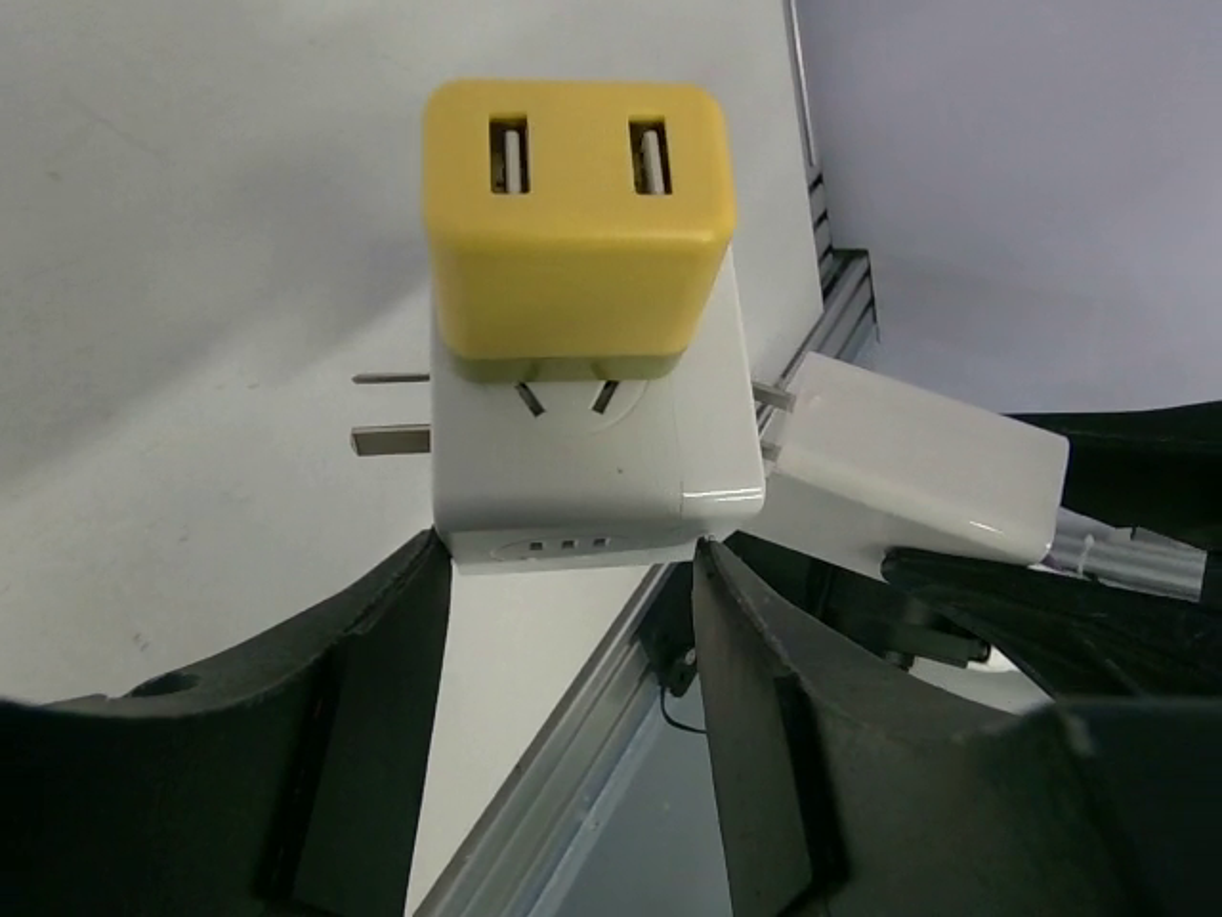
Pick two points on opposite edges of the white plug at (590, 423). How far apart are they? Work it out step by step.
Real span ≈ 5.7 cm
Endpoints: (431, 447), (752, 399)
Span in the image = √((752 − 431)² + (447 − 399)²) = 325 px
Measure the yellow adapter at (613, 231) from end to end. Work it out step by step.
Real span ≈ 3.8 cm
Endpoints: (426, 231), (732, 231)
Span in the image = 732 − 426 = 306 px
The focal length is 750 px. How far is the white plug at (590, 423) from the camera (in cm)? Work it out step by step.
Depth = focal length × real span ÷ span in the image = 750 × 5.7 ÷ 325 = 13.2 cm
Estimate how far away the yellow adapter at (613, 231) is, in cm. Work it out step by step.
Depth = focal length × real span ÷ span in the image = 750 × 3.8 ÷ 306 = 9.3 cm
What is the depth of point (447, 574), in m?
0.14
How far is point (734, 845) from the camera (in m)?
0.11
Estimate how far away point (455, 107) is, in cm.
9.3
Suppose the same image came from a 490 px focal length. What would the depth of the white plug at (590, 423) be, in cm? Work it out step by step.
Depth = focal length × real span ÷ span in the image = 490 × 5.7 ÷ 325 = 8.6 cm
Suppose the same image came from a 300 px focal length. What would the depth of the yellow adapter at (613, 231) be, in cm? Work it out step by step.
Depth = focal length × real span ÷ span in the image = 300 × 3.8 ÷ 306 = 3.7 cm
